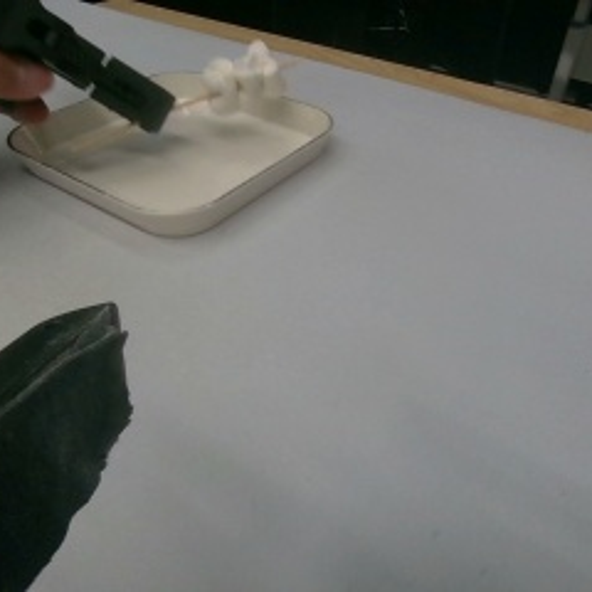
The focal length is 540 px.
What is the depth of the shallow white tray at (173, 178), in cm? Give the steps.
Real size ≈ 14.4 cm
Edges: (30, 167), (297, 167)
Apparent size = 297 − 30 = 267 px
Distance from the camera = focal length × real size / apparent size = 540 × 14.4 / 267 = 29.1 cm
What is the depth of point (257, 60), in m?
0.34
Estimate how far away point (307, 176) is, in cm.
31.7
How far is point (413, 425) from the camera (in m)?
0.19
